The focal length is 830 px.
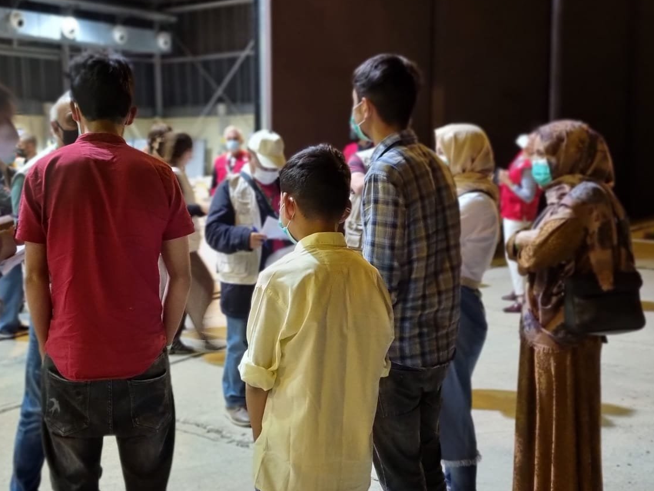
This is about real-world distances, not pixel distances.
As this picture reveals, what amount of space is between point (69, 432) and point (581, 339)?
1752mm

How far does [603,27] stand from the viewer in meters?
12.2

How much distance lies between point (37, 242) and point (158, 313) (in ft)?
1.27

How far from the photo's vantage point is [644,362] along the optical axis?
5.80m

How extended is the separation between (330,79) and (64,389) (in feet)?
21.2

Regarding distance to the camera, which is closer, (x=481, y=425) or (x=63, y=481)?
(x=63, y=481)

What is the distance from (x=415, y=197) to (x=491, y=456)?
1.98 meters

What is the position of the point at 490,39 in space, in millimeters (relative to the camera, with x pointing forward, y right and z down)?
(10215, 1957, -2478)

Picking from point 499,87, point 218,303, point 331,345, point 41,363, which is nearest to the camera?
point 331,345

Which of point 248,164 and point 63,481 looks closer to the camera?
point 63,481

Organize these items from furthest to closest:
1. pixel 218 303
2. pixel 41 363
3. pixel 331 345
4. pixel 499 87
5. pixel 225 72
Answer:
1. pixel 225 72
2. pixel 499 87
3. pixel 218 303
4. pixel 41 363
5. pixel 331 345

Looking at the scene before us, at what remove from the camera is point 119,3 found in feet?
77.8

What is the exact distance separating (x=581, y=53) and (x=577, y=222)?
951 cm

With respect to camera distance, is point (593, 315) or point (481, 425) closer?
point (593, 315)

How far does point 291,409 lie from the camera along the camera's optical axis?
6.85ft

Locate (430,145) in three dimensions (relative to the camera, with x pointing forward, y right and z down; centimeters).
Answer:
(970, 118, -115)

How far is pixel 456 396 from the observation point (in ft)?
11.0

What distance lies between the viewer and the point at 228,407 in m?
4.72

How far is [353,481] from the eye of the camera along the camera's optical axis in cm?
214

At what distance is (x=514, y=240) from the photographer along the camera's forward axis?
3.13 meters

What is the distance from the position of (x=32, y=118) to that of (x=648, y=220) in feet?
35.5

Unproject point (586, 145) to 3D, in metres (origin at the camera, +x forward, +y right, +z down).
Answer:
(2.96, 0.90, -0.35)

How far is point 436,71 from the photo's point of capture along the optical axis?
980 centimetres
